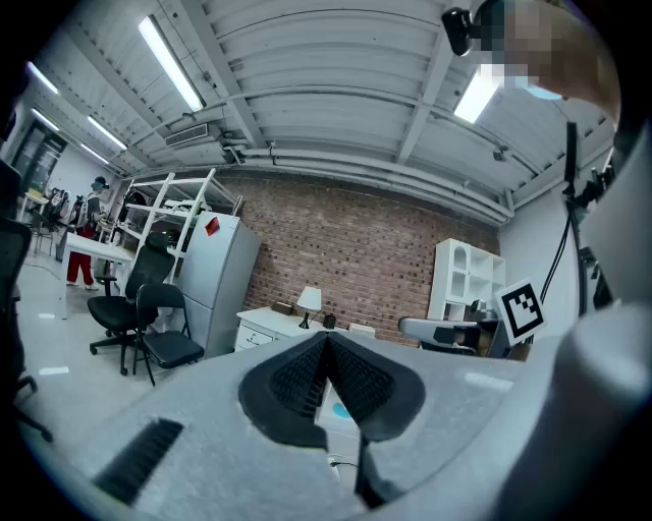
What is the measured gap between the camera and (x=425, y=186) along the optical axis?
1549 millimetres

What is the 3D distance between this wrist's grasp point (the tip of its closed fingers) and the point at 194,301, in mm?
1594

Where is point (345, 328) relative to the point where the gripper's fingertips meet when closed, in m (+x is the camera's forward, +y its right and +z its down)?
(1.480, 0.216, 0.715)

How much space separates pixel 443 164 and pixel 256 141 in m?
2.487

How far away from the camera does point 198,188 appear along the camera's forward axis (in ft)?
4.819

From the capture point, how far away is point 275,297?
1.697 m

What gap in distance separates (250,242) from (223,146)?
1.592m

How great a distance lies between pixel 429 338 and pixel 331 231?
5.560 feet

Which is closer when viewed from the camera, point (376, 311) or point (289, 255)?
point (376, 311)

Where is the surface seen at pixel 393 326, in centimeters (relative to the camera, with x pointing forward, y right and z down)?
(156.1, 76.5, 76.4)

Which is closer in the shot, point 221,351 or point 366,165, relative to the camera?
point 221,351

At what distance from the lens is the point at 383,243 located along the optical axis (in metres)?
1.739

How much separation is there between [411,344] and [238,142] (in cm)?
340.7

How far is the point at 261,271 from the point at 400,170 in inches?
77.31

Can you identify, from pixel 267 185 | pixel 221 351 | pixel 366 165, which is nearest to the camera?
pixel 221 351

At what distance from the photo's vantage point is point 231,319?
57.02 inches

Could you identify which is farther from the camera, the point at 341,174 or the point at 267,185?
the point at 267,185

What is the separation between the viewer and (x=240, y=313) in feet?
3.715

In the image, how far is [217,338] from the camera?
4.040ft

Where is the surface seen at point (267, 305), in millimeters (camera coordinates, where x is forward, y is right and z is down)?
(1684, -672, 555)

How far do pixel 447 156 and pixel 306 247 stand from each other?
2088 millimetres

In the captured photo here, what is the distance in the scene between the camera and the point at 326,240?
1.785 meters

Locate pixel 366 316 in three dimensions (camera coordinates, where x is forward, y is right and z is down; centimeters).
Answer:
(160.1, 44.9, 64.9)

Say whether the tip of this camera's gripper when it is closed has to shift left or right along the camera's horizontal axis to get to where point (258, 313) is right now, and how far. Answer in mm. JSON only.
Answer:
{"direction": "left", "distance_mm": 620}

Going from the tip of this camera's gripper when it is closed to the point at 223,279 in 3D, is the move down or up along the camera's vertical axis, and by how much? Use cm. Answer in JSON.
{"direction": "down", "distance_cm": 13.6}

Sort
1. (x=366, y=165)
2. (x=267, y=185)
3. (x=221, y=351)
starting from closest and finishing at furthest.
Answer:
(x=221, y=351) < (x=366, y=165) < (x=267, y=185)

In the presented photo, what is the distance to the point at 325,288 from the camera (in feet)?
5.526
